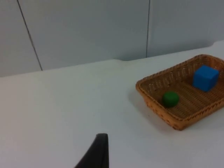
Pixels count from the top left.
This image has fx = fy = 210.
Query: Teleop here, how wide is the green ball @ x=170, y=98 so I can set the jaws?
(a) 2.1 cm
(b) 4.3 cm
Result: (b)
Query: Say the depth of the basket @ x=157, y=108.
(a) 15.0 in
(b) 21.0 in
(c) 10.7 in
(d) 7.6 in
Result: (b)
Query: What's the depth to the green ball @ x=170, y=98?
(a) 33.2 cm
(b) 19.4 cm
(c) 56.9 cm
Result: (c)
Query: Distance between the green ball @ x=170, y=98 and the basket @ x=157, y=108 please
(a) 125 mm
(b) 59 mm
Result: (b)
